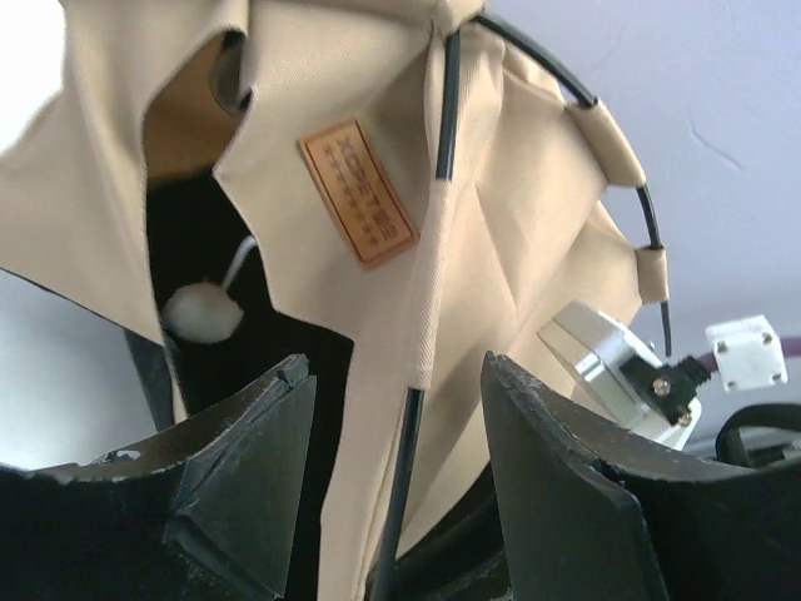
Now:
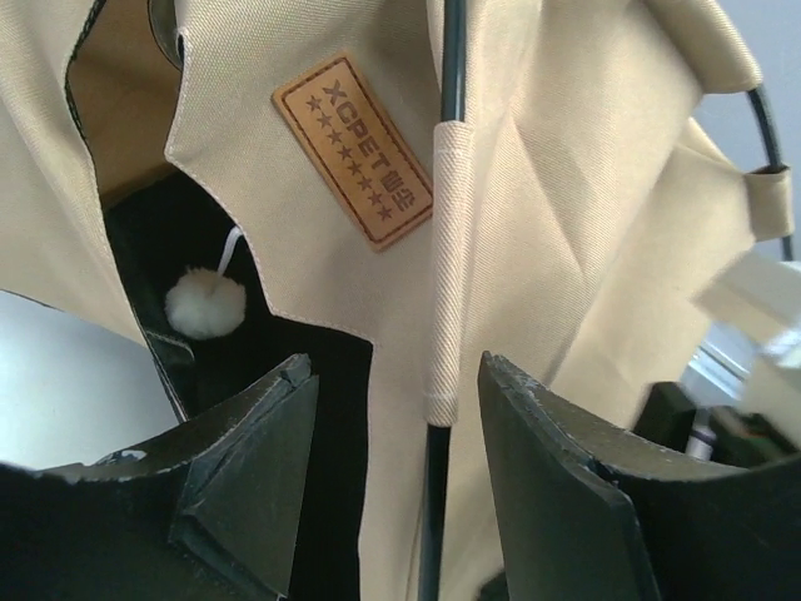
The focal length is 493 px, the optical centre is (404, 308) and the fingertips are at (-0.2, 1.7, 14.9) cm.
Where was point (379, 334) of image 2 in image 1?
[360, 334]
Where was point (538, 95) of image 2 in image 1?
[493, 170]
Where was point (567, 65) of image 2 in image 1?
[515, 152]
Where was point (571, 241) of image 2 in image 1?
[509, 280]
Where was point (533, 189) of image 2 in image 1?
[485, 237]
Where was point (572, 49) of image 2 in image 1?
[519, 140]
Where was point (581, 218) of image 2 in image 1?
[517, 264]
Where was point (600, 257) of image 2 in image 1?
[529, 295]
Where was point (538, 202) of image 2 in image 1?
[487, 247]
